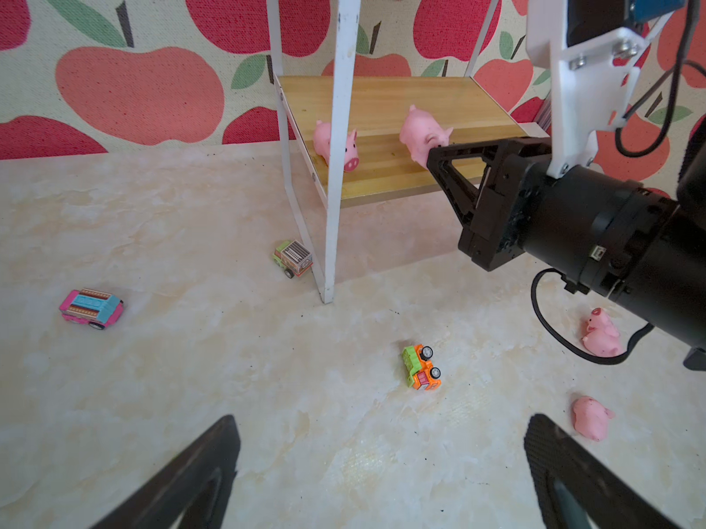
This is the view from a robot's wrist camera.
between the green truck near (293, 259) and the orange-green truck near (421, 367), the one farther from the fingertips is the green truck.
In camera directions, the pink truck near (91, 307) must be moved to the orange-green truck near (421, 367) by 32.5 centimetres to the right, 6.8 centimetres down and 4.2 centimetres forward.
